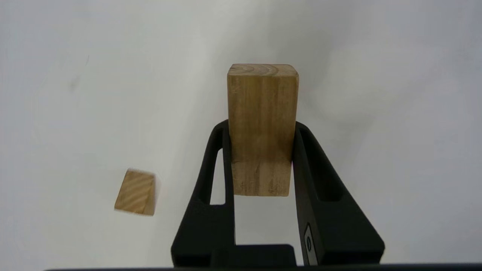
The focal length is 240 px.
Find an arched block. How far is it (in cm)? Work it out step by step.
Pixel: (262, 128)
Edge pixels: (229, 130), (294, 130)
Size in the image = 294 - 229 = 65 px
Real size ~ 2.9 cm
Distance from the camera = focal length * real size / size in the image = 240 * 2.9 / 65 = 10.7 cm
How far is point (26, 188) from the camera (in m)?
0.233
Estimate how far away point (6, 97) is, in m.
0.194
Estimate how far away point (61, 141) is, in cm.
20.8
